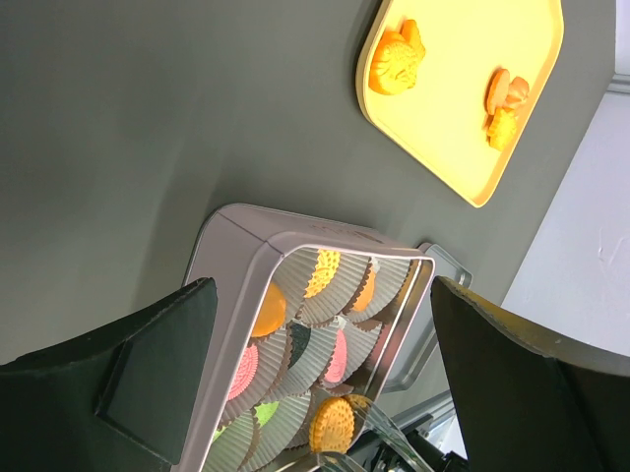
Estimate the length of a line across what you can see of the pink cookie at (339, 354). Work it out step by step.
Real span ≈ 4.0 cm
Endpoints: (331, 383), (345, 336)
Span in pixels = sqrt((345 - 331)^2 + (383 - 336)^2) = 49 px
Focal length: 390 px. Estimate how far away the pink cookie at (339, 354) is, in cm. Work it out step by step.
Depth = focal length * real span / span in pixels = 390 * 4.0 / 49 = 31.8 cm
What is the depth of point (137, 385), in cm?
8.8
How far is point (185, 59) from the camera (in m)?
0.168
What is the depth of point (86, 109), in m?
0.149
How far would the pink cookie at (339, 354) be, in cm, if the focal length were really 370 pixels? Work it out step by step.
Depth = focal length * real span / span in pixels = 370 * 4.0 / 49 = 30.2 cm
